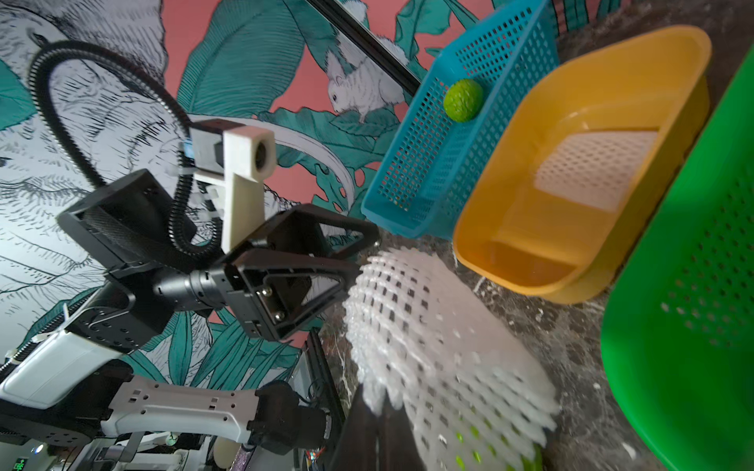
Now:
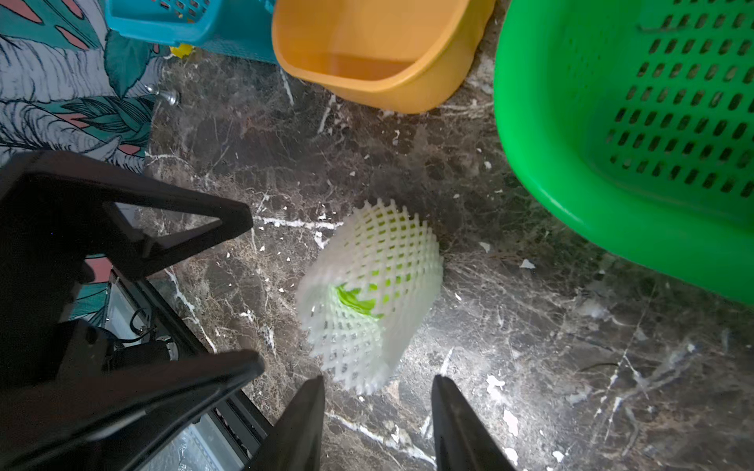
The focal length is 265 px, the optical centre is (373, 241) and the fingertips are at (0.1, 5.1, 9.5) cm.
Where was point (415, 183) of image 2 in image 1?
[554, 359]
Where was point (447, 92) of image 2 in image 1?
[588, 296]
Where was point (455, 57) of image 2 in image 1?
[594, 276]
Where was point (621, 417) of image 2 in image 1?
out of view
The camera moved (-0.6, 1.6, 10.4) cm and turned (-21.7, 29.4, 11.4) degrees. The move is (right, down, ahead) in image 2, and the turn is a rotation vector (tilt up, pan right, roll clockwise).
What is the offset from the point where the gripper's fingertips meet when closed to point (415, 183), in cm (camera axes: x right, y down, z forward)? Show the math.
Same point in image 1: (554, 359)
Lens distortion: small, but non-square pixels can throw off triangulation
Depth by eye ≈ 21.7 cm
Right of the camera ≈ 3.5 cm
Down from the camera ≈ -4.5 cm
From the fingertips = (right, down, depth) − fingertips = (3.5, -4.5, 21.7) − (0.1, 5.1, 9.5) = (3.4, -9.6, 12.2) cm
Would closing now pinch that exact spot? no
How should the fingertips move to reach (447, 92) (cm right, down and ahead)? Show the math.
Same point in image 1: (588, 296)
Lens distortion: small, but non-square pixels can throw off triangulation
Depth by eye ≈ 18.7 cm
Right of the camera ≈ 5.3 cm
Down from the camera ≈ -9.9 cm
From the fingertips = (right, down, depth) − fingertips = (5.3, -9.9, 18.7) − (0.1, 5.1, 9.5) = (5.2, -15.0, 9.2) cm
Would closing now pinch that exact spot? no
